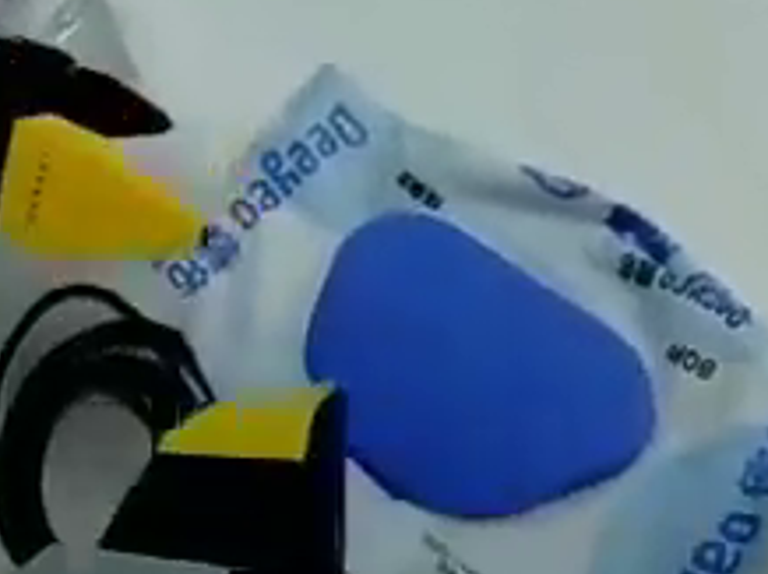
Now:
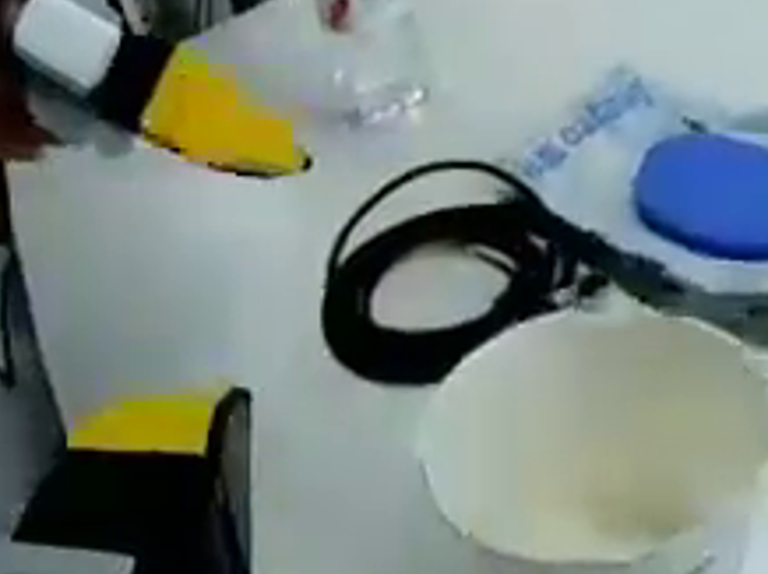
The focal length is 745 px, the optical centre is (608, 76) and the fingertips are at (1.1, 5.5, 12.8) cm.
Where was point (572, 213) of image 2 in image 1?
[226, 376]
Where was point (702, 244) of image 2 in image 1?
[379, 469]
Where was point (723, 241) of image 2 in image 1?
[411, 467]
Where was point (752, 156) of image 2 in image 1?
[485, 275]
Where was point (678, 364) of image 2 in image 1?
out of view
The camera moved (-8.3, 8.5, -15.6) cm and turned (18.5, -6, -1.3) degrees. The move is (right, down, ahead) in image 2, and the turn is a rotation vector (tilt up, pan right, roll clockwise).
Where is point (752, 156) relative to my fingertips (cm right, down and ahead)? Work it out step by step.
In image 1: (485, 275)
Lens distortion: small
Corrected for the turn = (485, 275) rotated by (-18.5, 6, 1.3) degrees = (544, 561)
Parallax in y = 561 − 156 = 405 px
Pixels from centre = 561 − 76 = 485 px
Depth = (focal length × move down − pixels from centre × move ahead) / parallax = (745 × 8.5 − 485 × (-15.6)) / 405 = (6332.5 − (-7566)) / 405 = 13898.5 / 405 = 34.3 cm
Right of the camera = (x − centre x) × depth / focal length = (752 − 608) × 34.3 / 745 = 6.6 cm
Down from the camera = (y − centre y) × depth / focal length = (156 − 76) × 34.3 / 745 = 3.7 cm
Offset = (right, down, depth) − fingertips = (6.6, 3.7, 34.3) − (1.1, 5.5, 12.8) = (5.5, -1.8, 21.5) cm
Between the fingers? no
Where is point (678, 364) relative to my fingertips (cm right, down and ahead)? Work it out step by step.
In image 1: out of view, so can't triangulate
Depth by eye ≈ 15.6 cm
Right of the camera ≈ 1.5 cm
Down from the camera ≈ 6.4 cm
Offset = (right, down, depth) − fingertips = (1.5, 6.4, 15.6) − (1.1, 5.5, 12.8) = (0.4, 0.9, 2.8) cm
Between the fingers? no
